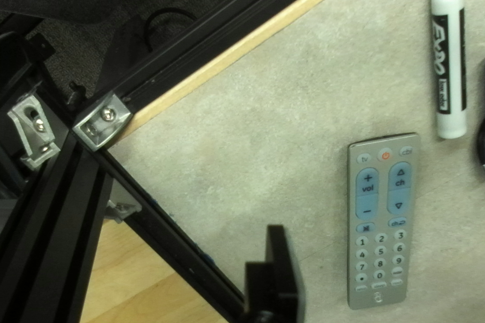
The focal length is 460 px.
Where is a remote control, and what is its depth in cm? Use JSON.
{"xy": [382, 157], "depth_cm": 30.8}
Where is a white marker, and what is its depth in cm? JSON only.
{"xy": [445, 28], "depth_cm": 26.5}
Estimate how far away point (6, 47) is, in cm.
35.2
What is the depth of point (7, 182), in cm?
28.6
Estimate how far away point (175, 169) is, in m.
0.319
